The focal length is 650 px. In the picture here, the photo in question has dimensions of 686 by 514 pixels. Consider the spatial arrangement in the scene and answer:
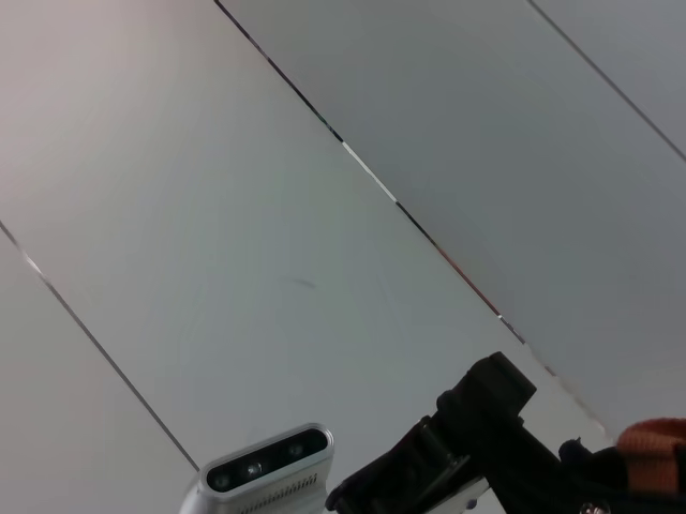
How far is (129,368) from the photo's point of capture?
30.74 inches

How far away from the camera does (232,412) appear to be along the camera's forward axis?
0.785 meters

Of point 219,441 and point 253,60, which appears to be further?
point 253,60

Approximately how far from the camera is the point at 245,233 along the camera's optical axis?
0.840 metres

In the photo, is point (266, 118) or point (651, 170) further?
point (266, 118)

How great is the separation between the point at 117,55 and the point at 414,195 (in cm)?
44.0

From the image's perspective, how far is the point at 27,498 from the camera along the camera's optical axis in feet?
2.400

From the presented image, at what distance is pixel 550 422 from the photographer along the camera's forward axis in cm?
84.0

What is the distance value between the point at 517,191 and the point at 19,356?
0.605 meters

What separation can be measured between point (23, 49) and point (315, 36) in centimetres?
38.7

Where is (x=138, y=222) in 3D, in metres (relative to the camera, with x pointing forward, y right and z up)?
(0.825, -0.268, 0.046)

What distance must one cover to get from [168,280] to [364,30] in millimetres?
384

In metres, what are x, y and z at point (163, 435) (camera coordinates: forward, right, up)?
(0.768, -0.220, -0.208)

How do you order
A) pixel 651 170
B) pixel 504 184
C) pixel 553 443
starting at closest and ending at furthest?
pixel 651 170
pixel 504 184
pixel 553 443

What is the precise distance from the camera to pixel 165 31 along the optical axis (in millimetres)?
895

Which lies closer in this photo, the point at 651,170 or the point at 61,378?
the point at 651,170

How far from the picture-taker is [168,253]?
82.1 cm

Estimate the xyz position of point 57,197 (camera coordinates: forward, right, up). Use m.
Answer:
(0.818, -0.366, 0.076)

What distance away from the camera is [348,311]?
0.835 metres

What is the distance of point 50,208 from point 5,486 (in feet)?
1.080

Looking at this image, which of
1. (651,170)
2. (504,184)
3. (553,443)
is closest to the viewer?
(651,170)

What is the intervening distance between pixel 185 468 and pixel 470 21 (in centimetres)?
58.6

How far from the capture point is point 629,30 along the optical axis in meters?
0.565
